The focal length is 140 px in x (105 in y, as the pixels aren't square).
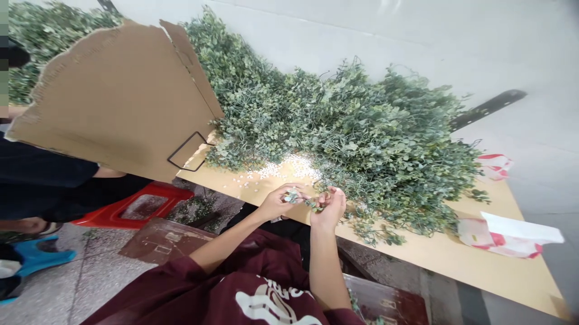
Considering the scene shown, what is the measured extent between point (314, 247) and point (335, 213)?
115 mm

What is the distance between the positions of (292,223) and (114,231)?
54.21 inches

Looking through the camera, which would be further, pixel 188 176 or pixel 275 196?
pixel 188 176

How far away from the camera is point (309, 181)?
48.5 centimetres

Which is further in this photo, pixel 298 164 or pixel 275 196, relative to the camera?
pixel 298 164

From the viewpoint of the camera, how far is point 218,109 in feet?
1.601

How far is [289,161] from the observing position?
52.0cm

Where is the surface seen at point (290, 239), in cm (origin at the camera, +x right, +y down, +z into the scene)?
(2.4, 34.7, 49.1)

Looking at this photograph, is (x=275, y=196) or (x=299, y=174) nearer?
(x=275, y=196)

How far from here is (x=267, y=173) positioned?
1.596 ft

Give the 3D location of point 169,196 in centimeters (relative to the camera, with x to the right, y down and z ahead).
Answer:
(-75.0, 29.5, 94.7)

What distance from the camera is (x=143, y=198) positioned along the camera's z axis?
119.1 centimetres

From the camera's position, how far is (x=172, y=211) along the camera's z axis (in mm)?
1105

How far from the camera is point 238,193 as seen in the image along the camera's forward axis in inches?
17.34

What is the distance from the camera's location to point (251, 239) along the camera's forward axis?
1.535 ft

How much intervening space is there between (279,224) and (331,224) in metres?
0.303

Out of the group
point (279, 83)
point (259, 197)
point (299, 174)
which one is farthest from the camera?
point (279, 83)

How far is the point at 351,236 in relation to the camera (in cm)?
40.6

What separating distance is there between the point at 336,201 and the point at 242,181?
0.287 metres

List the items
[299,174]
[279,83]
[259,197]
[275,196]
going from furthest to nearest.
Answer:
1. [279,83]
2. [299,174]
3. [259,197]
4. [275,196]

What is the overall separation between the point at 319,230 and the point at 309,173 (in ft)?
0.761

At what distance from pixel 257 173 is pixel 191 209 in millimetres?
981

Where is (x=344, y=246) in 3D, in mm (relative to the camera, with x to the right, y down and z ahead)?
(441, 796, 1023)
